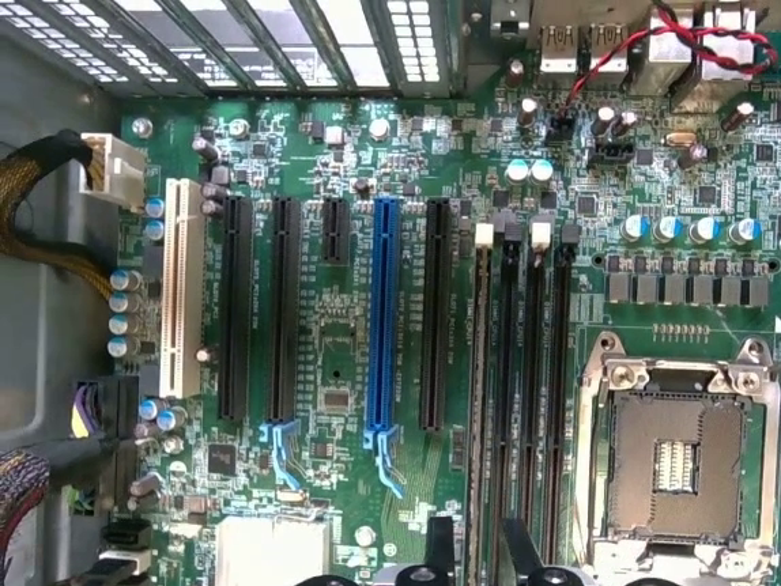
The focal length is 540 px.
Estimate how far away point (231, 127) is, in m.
0.220
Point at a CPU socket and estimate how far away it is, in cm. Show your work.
Location: (676, 456)
Opposite edges: (575, 467), (777, 476)
Size in the image = √((777 - 575)² + (476 - 467)²) = 202 px
True size ≈ 7.8 cm
Depth = focal length · true size / size in the image = 540 · 7.8 / 202 = 20.9 cm
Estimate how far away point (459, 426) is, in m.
0.216
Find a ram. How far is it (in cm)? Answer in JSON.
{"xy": [479, 409], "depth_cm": 21.3}
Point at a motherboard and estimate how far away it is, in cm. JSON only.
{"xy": [327, 354], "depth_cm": 22.0}
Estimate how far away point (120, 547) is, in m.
0.220
